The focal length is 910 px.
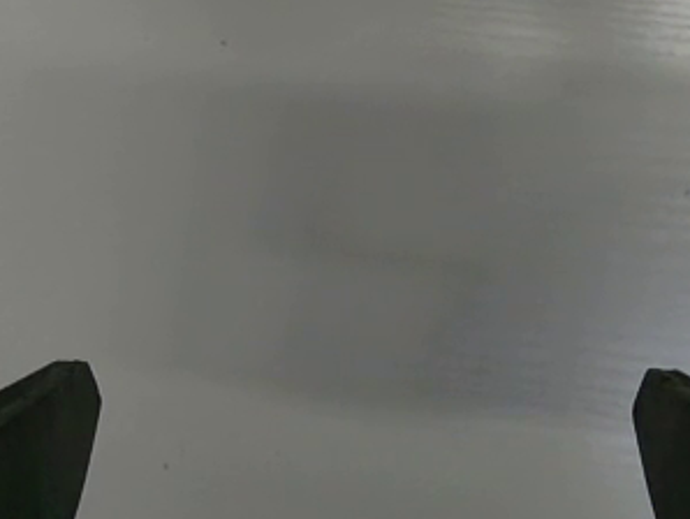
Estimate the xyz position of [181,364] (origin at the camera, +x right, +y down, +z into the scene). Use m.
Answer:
(-0.050, 0.032, 0.283)

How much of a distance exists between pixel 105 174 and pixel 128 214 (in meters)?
0.01

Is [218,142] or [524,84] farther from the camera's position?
[218,142]

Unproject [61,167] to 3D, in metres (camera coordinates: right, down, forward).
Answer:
(-0.084, -0.027, 0.274)

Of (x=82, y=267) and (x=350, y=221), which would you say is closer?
(x=350, y=221)

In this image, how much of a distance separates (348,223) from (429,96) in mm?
42

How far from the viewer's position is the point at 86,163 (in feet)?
0.89

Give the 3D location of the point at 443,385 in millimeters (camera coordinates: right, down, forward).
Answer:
(29, 36, 263)

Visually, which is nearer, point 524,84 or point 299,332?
point 524,84

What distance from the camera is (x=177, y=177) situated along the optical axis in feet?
0.87

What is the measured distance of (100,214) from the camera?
0.28 m

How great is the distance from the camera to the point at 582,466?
25.9 centimetres

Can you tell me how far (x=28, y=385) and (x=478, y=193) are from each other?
143 millimetres

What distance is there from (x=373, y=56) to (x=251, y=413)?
0.12m

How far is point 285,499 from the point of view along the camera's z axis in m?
0.29

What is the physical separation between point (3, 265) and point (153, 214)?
0.184ft

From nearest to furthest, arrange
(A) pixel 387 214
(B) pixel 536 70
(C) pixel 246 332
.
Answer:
(B) pixel 536 70, (A) pixel 387 214, (C) pixel 246 332

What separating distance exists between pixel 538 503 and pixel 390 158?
11.0cm

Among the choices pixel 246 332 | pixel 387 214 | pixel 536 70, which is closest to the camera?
pixel 536 70

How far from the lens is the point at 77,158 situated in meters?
0.27

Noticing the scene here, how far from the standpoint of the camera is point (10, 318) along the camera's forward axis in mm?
294

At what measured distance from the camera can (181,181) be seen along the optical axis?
0.870ft

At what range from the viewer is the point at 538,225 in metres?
0.24
